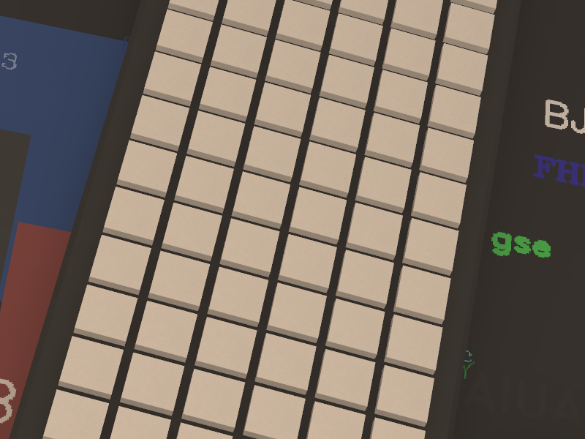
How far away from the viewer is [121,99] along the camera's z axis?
2.213ft

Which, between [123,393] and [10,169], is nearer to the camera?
[123,393]

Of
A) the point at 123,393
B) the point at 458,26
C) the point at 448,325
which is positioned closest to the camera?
the point at 123,393

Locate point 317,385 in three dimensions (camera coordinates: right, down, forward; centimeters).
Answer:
(0.8, 5.1, 62.9)

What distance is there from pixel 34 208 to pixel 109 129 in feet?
0.116

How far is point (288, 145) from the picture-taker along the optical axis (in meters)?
0.674

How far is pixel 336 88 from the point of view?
69.2cm

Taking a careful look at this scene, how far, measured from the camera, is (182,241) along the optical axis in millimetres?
646

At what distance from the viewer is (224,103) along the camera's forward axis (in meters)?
0.678

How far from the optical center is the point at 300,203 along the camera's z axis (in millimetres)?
663

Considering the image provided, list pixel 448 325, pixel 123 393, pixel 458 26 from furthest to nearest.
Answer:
pixel 458 26 > pixel 448 325 > pixel 123 393

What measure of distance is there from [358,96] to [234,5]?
2.11 inches

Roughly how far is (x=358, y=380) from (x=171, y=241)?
0.241ft

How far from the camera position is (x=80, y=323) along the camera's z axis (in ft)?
2.040

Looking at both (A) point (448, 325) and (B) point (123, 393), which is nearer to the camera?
(B) point (123, 393)

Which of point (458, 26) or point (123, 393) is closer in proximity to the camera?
point (123, 393)

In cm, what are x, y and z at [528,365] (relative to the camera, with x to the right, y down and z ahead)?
(7.7, 4.7, 66.7)

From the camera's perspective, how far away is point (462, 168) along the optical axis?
0.684m

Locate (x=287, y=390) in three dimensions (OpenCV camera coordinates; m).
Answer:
(-0.002, 0.052, 0.627)

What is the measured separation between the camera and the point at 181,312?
2.071 feet

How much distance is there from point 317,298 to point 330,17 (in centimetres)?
11.7

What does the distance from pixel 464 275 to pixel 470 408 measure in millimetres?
43

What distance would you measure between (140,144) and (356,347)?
9.7 centimetres
